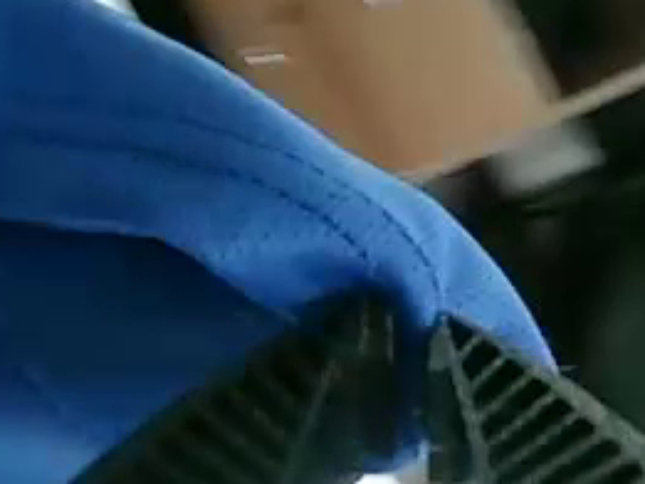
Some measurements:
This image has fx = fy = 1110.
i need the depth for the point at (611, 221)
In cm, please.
215.9 centimeters

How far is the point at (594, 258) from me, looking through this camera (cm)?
210.0 centimeters

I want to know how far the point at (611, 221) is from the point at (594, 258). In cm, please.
10.6 centimeters

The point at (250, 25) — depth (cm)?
188.1 centimeters

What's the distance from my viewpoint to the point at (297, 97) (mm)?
1855 millimeters

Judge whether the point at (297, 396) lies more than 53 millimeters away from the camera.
yes

